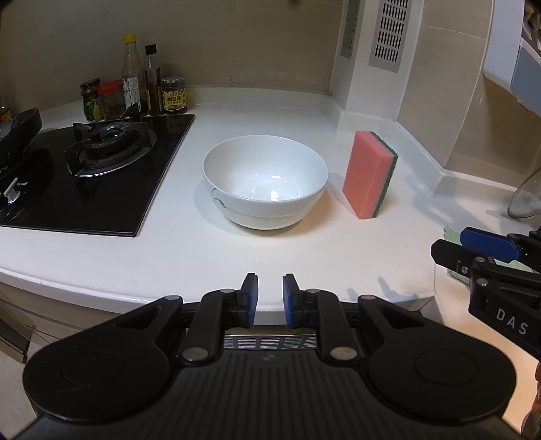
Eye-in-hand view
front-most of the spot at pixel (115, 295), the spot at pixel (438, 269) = the spot at pixel (115, 295)
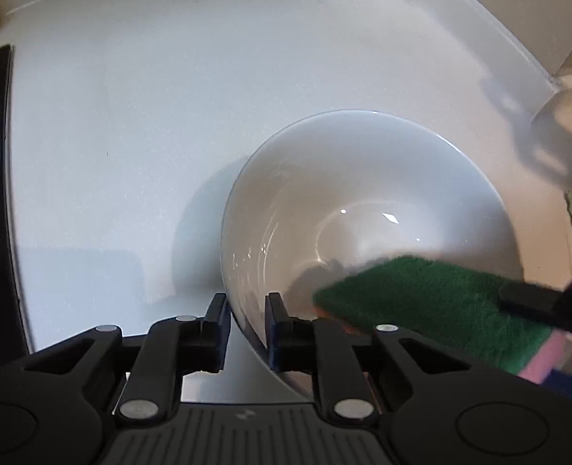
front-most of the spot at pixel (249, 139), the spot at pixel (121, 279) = the spot at pixel (121, 279)
